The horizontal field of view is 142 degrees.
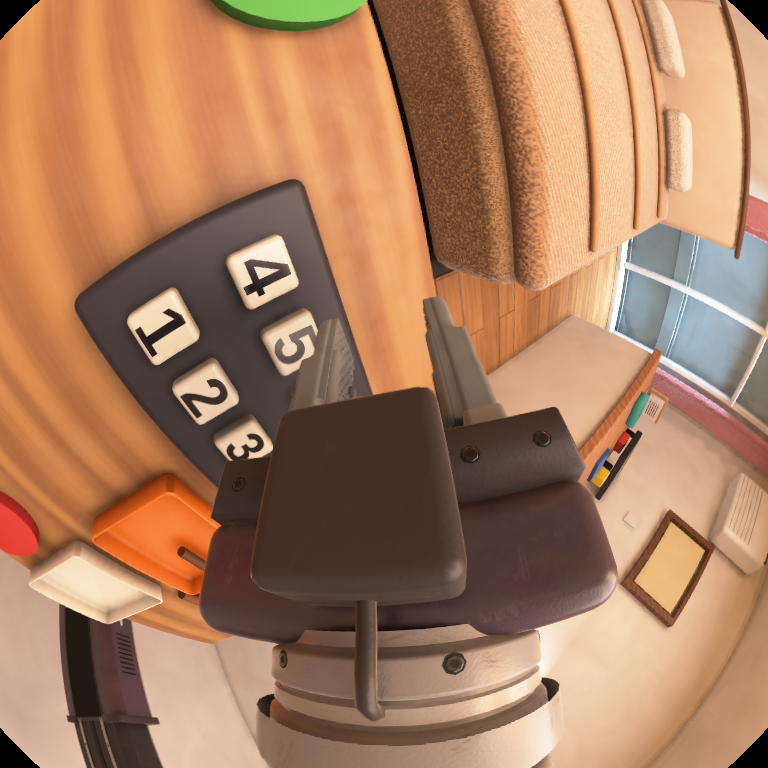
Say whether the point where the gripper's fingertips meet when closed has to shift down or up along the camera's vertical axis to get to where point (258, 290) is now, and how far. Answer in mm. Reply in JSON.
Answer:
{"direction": "up", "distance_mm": 25}

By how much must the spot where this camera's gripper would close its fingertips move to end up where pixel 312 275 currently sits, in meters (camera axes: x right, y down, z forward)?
(-0.045, -0.040, 0.024)

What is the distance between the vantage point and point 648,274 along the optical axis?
189.7cm

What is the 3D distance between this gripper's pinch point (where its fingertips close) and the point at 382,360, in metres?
0.129

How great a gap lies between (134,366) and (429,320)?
16.9cm

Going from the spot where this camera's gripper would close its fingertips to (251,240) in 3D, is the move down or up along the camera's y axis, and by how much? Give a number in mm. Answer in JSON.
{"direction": "up", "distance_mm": 53}

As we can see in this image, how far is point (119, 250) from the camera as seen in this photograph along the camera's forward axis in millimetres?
130

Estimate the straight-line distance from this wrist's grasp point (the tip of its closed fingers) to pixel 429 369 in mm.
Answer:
175

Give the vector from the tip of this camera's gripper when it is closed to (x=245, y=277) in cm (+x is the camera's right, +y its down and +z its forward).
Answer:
(-7.5, -3.0, -0.7)

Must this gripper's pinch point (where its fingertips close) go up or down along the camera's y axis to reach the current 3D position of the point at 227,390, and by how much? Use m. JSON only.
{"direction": "down", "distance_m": 0.031}

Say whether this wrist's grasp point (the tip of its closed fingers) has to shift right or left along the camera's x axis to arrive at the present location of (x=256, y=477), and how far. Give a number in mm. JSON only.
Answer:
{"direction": "left", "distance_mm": 35}

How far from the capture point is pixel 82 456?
164 millimetres

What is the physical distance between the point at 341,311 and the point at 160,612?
1.646ft

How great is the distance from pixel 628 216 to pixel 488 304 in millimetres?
810

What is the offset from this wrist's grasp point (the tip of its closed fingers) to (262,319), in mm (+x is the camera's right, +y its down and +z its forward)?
(-75, -12, 20)

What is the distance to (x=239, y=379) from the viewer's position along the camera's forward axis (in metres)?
0.186

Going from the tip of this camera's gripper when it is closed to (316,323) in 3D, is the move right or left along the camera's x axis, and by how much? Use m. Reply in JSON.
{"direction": "left", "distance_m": 0.045}

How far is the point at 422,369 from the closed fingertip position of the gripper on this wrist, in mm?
168

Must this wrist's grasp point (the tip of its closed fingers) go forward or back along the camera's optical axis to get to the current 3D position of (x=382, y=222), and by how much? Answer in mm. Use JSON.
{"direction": "forward", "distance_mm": 62}

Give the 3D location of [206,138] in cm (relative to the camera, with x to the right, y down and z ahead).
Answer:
(-10.8, -15.0, 12.5)
